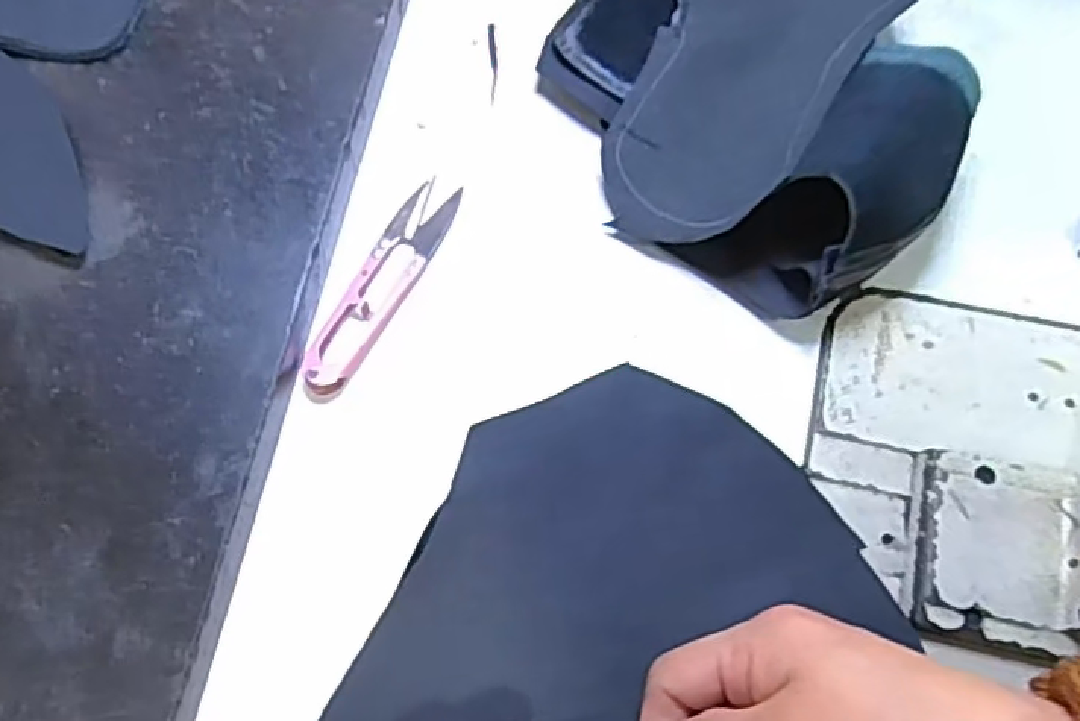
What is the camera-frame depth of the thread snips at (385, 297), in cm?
34.1
